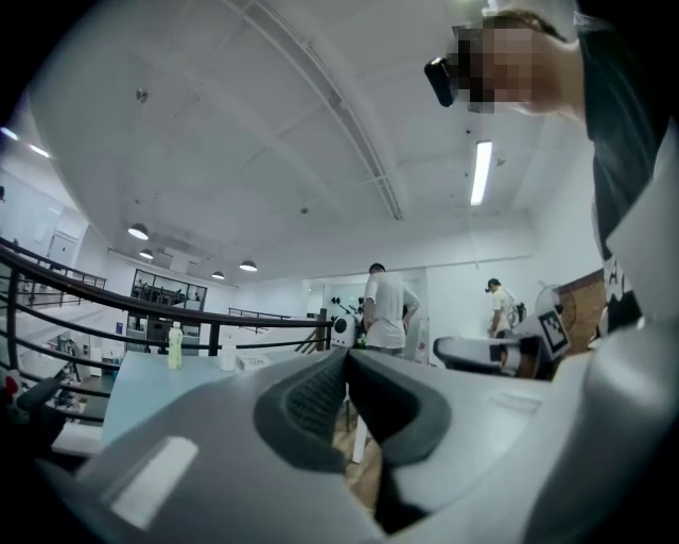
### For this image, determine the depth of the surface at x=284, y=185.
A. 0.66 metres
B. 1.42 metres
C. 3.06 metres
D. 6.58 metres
C

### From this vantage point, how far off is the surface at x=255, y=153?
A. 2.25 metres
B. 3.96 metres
A

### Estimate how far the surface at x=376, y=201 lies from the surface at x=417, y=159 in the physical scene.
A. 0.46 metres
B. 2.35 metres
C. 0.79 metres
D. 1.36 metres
D

